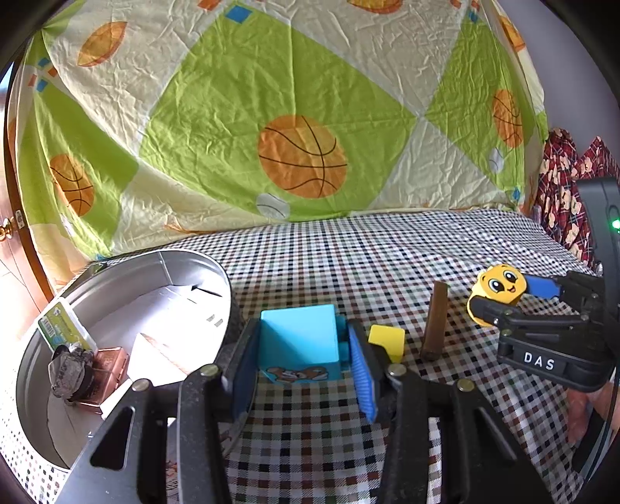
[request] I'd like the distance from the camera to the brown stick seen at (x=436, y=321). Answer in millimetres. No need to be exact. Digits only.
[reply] 178
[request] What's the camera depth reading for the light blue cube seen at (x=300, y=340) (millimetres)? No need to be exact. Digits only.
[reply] 106
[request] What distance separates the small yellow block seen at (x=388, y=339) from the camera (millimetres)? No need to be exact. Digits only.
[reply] 170
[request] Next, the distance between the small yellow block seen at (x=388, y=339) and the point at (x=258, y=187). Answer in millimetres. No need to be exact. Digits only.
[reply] 343
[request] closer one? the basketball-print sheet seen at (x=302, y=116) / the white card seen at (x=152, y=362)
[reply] white card
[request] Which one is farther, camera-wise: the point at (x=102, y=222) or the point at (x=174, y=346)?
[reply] point at (x=102, y=222)
